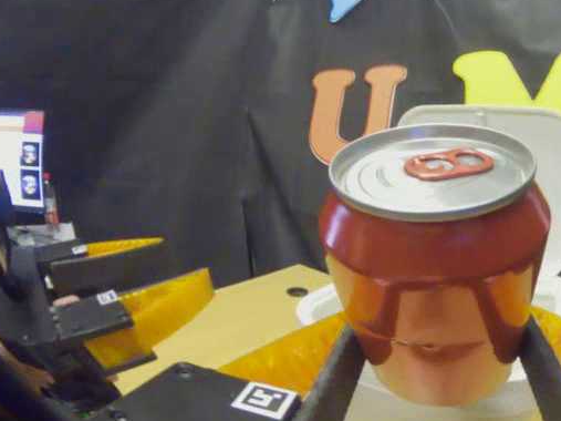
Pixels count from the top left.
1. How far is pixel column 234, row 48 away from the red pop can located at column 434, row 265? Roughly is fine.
approx. 129 cm
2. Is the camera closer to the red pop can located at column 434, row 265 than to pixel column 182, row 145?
yes
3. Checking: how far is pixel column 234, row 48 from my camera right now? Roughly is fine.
approx. 116 cm
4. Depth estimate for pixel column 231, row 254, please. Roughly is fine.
approx. 130 cm
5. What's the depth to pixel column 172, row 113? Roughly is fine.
approx. 114 cm
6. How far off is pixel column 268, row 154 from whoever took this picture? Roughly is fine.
approx. 115 cm
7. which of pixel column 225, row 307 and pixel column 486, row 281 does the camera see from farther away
pixel column 225, row 307
